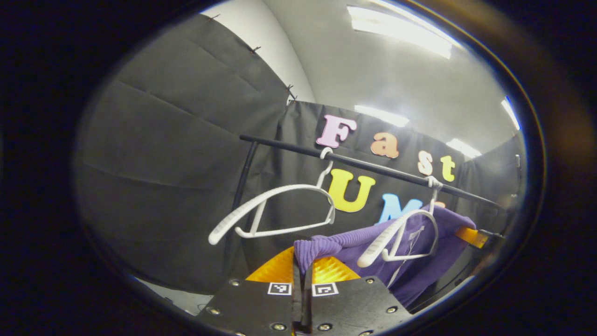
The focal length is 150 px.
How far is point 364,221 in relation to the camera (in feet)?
2.993

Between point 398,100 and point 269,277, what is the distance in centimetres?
290.9

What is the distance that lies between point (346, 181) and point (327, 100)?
2.436m

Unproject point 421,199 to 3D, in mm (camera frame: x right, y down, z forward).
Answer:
(972, 270, 855)

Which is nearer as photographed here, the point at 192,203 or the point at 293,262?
the point at 293,262

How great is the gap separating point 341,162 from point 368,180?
81.4 cm

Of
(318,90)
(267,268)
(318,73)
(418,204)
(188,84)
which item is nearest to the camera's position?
(267,268)

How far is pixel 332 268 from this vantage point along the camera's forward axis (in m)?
0.091

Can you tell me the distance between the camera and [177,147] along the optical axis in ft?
1.779

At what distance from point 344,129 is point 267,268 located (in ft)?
4.025

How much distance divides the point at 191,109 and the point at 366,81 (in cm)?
237.9

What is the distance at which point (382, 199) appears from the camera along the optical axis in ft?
3.097

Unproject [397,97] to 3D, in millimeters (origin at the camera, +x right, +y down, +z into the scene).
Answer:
(1675, -1403, 1822)

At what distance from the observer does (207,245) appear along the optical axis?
685mm

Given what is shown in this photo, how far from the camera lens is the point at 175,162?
0.542 metres

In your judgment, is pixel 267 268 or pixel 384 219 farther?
pixel 384 219

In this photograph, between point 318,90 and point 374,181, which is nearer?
point 374,181

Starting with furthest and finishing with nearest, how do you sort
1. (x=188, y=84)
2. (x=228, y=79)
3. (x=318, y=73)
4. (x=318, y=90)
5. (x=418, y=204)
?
(x=318, y=90) > (x=318, y=73) > (x=418, y=204) > (x=228, y=79) > (x=188, y=84)

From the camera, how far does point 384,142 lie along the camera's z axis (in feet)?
3.493

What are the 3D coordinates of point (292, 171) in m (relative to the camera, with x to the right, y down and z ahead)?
(-0.044, 0.009, 1.076)

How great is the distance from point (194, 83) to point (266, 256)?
1313mm

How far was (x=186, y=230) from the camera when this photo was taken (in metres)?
0.587

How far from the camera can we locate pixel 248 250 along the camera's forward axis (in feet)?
2.874
